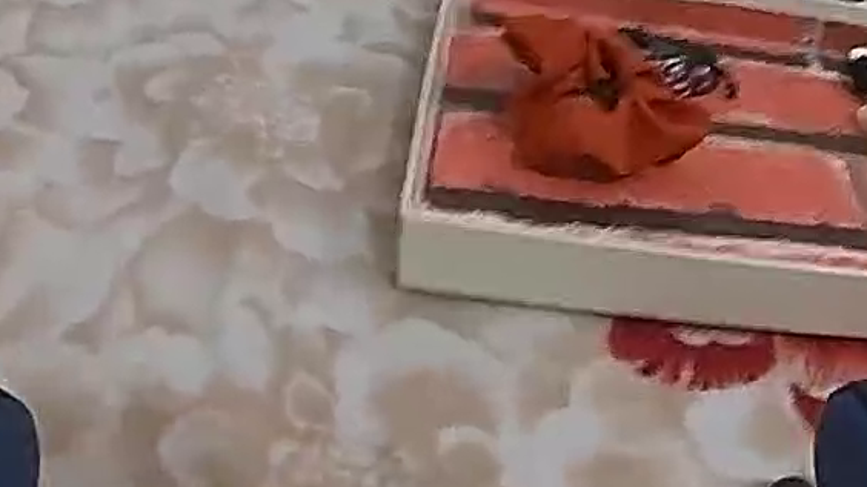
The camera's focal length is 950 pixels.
will need to grip the rust scrunchie, how wide is it

About 8.6 centimeters.

Could you estimate how far the rust scrunchie is from the camera?

About 39.3 centimeters.

